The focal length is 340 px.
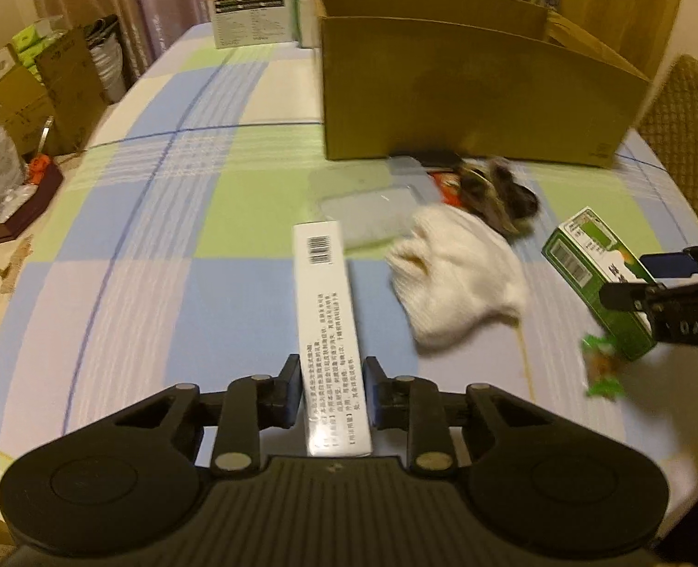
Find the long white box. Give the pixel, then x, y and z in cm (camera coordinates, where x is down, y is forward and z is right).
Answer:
[328,310], at (1.2, 15.3, -0.9)

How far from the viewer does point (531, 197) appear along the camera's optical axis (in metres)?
0.221

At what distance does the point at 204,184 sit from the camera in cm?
26.6

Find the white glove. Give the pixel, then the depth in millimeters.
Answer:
[454, 282], 165 millimeters

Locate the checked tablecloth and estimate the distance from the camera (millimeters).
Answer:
(159, 218), 245 millimeters

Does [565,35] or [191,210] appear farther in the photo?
[565,35]

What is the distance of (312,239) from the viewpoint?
0.177 metres

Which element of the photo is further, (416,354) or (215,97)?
(215,97)

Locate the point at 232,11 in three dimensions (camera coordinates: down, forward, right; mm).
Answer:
(-415, 379, -173)

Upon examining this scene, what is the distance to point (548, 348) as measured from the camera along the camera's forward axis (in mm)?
194

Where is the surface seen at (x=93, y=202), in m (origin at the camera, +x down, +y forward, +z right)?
(-0.078, 0.256, -0.244)

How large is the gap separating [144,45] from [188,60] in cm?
114.6

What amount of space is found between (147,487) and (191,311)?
169mm

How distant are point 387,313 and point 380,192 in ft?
0.340

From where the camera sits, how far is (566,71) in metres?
0.201

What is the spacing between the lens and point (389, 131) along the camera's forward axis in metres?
0.259

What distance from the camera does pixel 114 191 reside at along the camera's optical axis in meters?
0.263

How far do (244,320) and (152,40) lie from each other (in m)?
1.624

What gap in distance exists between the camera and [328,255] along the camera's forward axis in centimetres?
17.1

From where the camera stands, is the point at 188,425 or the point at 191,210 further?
the point at 191,210
